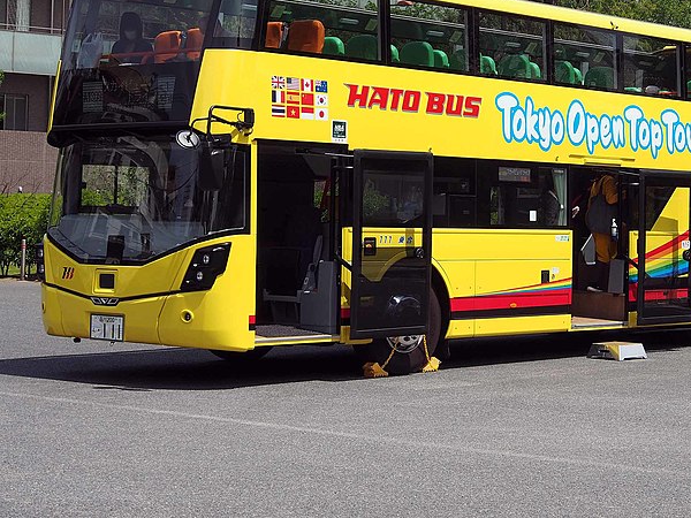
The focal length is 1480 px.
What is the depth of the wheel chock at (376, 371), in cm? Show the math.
Opposite edges: (362, 372), (388, 372)
True size ≈ 27.3 cm
Size in pixels = 388 - 362 = 26 px
Depth = focal length · true size / size in pixels = 1480 · 27.3 / 26 = 1554.0 cm
